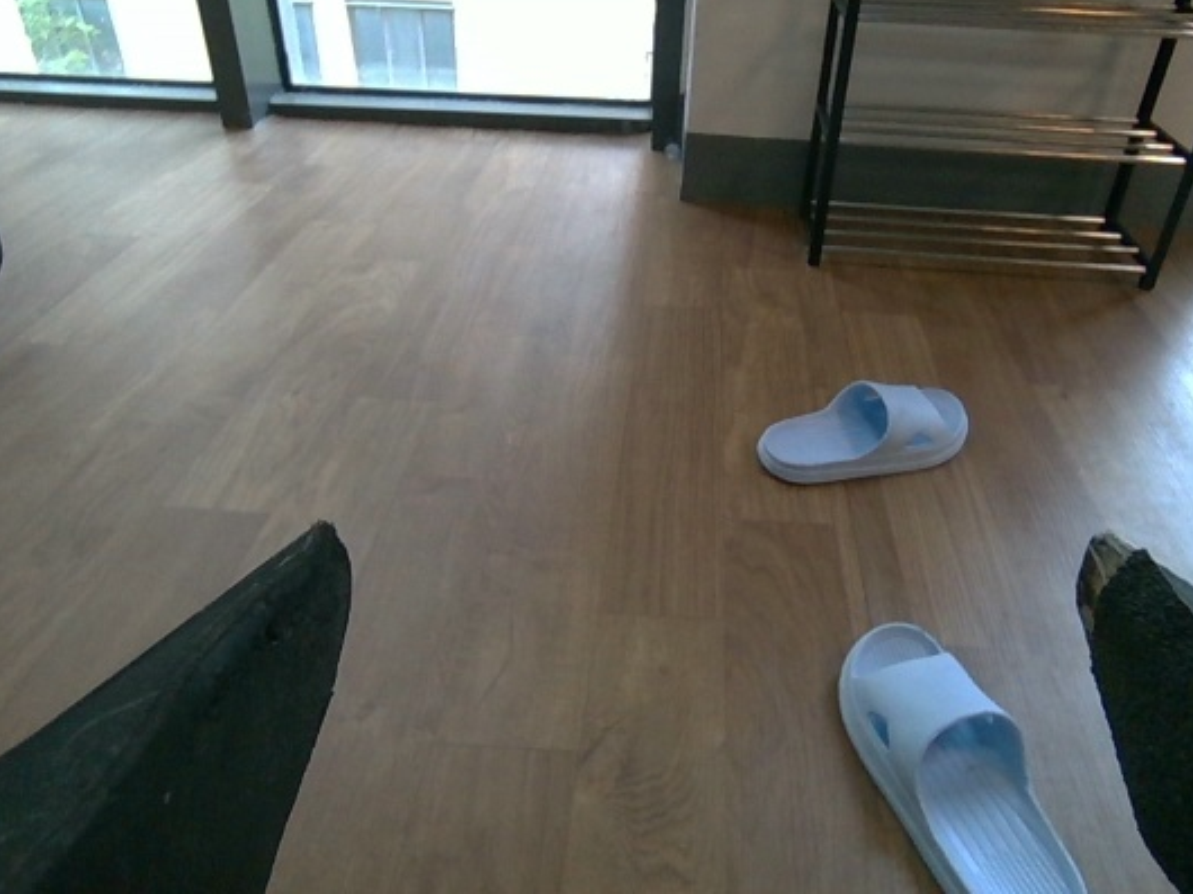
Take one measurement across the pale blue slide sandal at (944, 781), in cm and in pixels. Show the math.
Physical span ≈ 9.7 cm
Edge pixels: (897, 812), (1021, 734)
Span in pixels = √((1021 − 897)² + (812 − 734)²) = 146 px
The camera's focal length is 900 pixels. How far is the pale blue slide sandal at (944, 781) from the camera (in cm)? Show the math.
Depth = focal length × physical span / span in pixels = 900 × 9.7 / 146 = 59.8 cm
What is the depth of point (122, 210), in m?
1.43
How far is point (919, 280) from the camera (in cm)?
125.1
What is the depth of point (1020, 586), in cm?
77.0
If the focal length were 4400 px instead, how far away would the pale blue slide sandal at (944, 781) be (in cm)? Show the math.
Depth = focal length × physical span / span in pixels = 4400 × 9.7 / 146 = 292.3 cm
